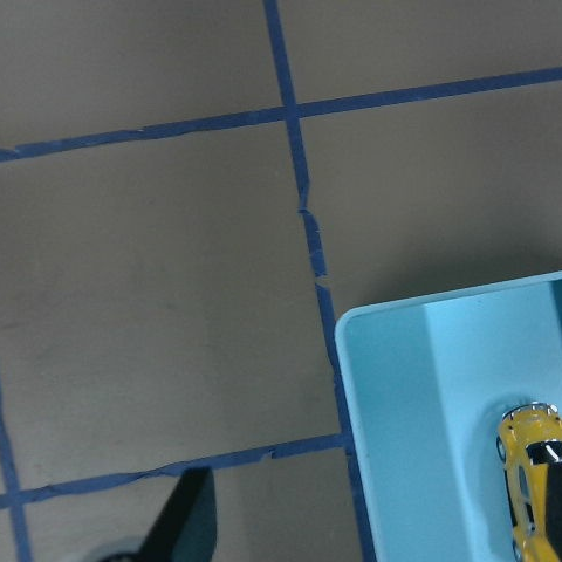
[request] How far left/right must the TCP travel to sit in line with the car? Use centimetres.
[reply] 12.2 cm to the right
[request] Estimate how far from the lens the car is. Use centimetres.
[reply] 36.7 cm
